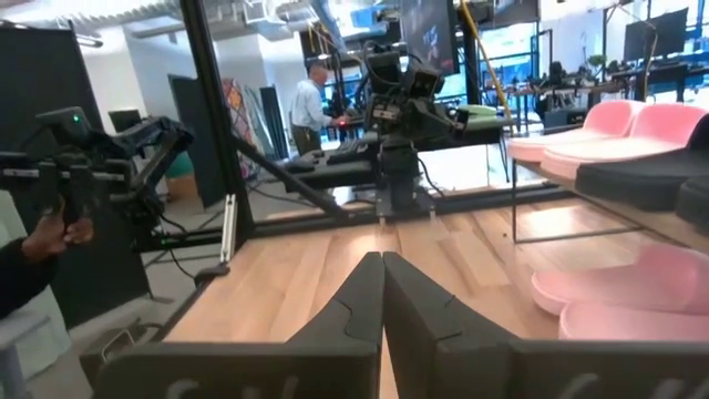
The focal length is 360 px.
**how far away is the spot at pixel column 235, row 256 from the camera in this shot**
Roughly 73.1 centimeters from the viewpoint.

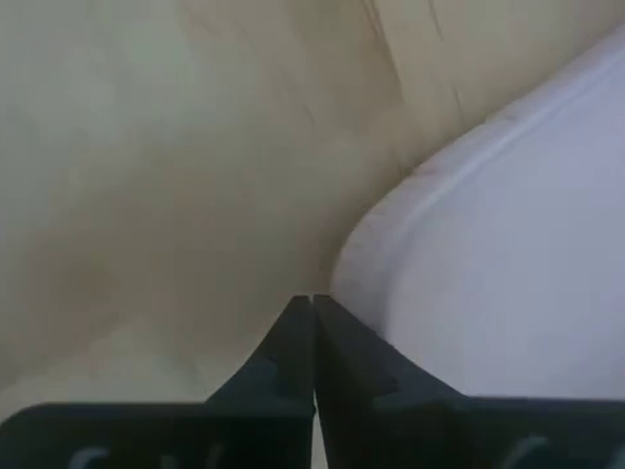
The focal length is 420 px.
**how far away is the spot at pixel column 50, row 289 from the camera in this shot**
Roughly 10.1 centimeters from the viewpoint.

